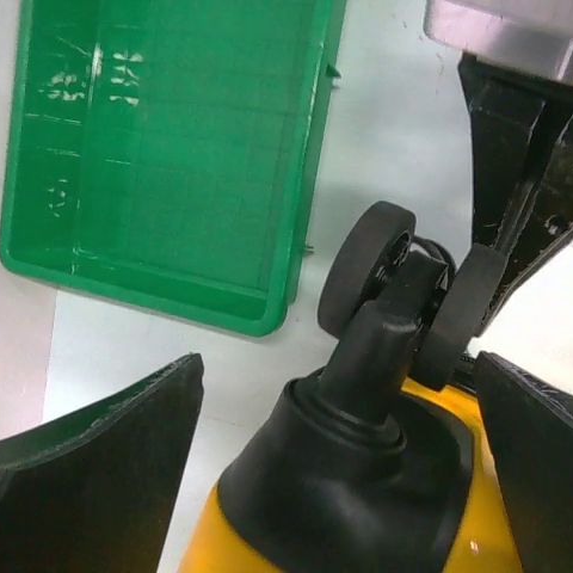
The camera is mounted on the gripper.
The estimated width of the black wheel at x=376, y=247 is 19 mm.
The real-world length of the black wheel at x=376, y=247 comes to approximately 50 mm.
